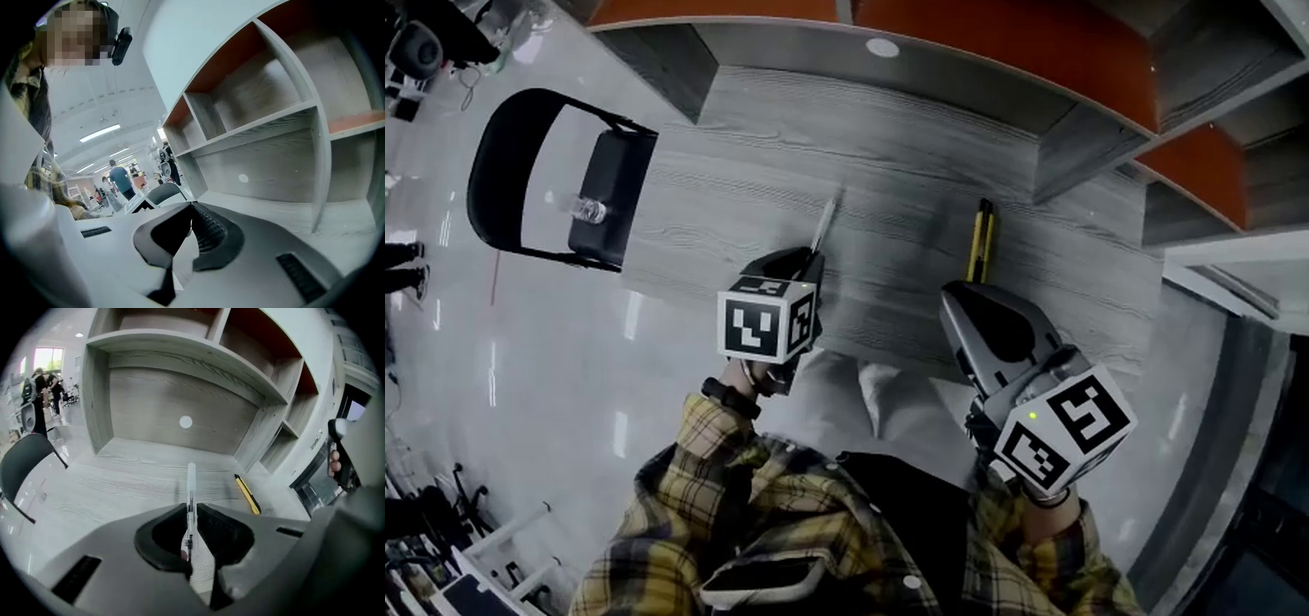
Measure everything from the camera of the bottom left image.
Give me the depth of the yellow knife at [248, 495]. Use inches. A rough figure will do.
10
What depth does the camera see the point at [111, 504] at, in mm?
151
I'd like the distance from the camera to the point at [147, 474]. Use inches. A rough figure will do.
10
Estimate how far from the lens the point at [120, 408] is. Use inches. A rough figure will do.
10
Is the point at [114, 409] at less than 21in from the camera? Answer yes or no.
yes
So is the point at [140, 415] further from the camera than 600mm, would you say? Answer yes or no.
no
